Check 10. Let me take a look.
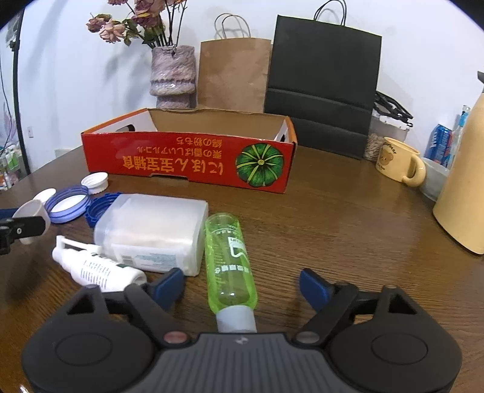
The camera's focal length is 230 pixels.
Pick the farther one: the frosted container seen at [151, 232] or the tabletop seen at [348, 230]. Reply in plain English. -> Looks like the tabletop.
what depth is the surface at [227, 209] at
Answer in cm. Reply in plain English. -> Close to 25.5 cm.
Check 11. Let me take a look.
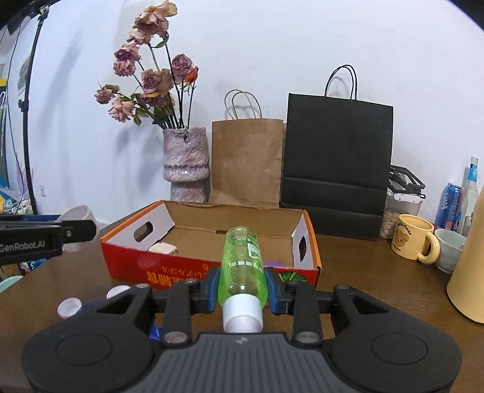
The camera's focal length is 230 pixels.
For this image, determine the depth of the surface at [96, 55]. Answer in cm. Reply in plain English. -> Roughly 65.1 cm.
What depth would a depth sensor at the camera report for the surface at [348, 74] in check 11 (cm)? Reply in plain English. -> Roughly 47.1 cm.
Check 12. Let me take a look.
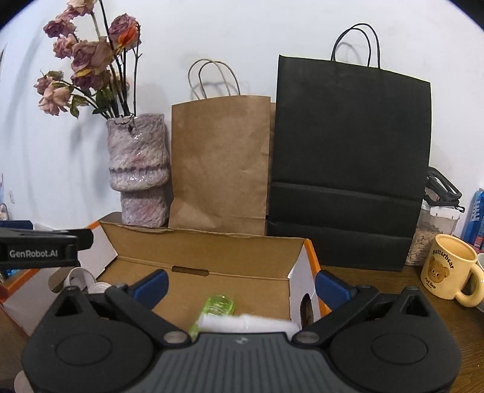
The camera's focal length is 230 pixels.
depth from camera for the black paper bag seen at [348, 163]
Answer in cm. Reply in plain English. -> It's roughly 29.6 cm from the lens.
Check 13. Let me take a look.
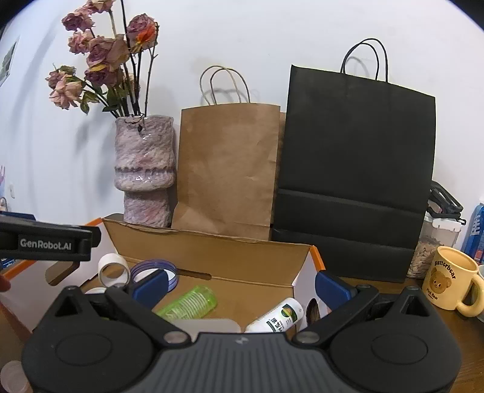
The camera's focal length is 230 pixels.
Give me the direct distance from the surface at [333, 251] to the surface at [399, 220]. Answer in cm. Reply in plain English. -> My estimate is 12.2 cm.
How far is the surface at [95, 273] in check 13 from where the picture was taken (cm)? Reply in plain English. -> Roughly 27.4 cm from the viewpoint.
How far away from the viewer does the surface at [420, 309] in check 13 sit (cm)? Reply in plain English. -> 6.4 cm.
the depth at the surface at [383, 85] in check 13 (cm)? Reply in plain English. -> Maybe 25.0 cm.
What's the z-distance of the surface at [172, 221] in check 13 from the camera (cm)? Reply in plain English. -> The camera is 46.2 cm from the surface at [172, 221] in check 13.
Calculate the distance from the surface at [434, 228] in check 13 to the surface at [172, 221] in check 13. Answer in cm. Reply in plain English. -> 51.1 cm
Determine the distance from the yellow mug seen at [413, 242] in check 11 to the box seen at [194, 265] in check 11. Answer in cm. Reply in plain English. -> About 44.2 cm, straight-line.
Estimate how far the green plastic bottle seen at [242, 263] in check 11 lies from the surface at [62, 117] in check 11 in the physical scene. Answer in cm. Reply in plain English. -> It's about 132.1 cm.
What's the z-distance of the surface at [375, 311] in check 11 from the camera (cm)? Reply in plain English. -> I'd estimate 6.9 cm.
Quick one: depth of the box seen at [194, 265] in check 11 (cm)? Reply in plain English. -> Maybe 28.0 cm.
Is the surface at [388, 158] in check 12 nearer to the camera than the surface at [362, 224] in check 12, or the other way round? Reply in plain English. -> The surface at [388, 158] in check 12 is nearer the lens.
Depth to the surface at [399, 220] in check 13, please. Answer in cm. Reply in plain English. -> 29.4 cm from the camera.
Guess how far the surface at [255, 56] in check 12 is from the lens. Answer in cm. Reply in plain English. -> I'd say 36.0 cm.
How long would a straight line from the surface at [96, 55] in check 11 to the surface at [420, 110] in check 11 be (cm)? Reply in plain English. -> Around 127.2 cm.
